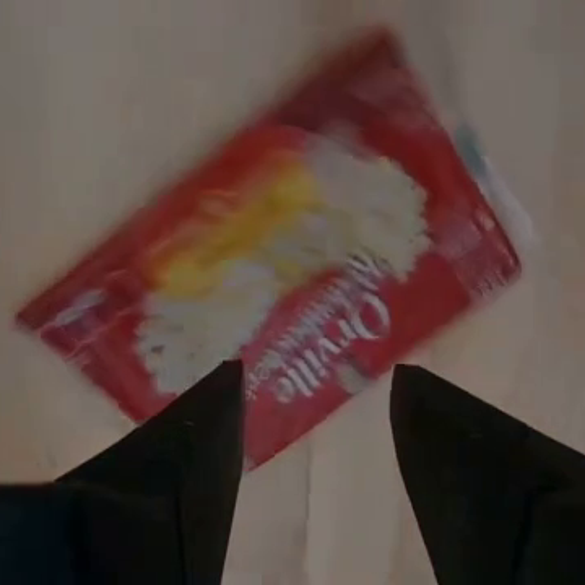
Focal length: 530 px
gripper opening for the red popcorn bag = 106 mm
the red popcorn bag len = 159 mm
